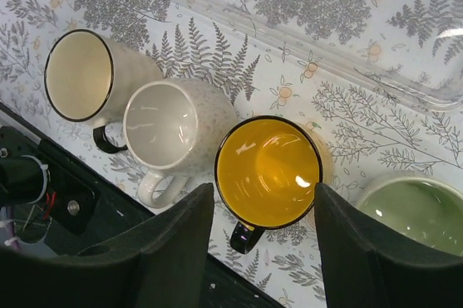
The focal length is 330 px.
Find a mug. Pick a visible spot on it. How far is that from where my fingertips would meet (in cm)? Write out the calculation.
Where the fingertips would meet: pixel (263, 190), depth ≈ 14.9 cm
Mug: pixel (93, 74), depth ≈ 34.2 cm
Forward = object depth - fingertip depth = 34.2 - 14.9 = 19.3 cm
Right of the fingertips ≈ -18.1 cm
Down from the fingertips ≈ -9.7 cm
Distance = √(forward² + right² + down²) = √(19.3² + (-18.1)² + (-9.7)²) = 28.2 cm
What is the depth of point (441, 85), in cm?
28.9
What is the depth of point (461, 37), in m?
0.283
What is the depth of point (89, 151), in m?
0.420
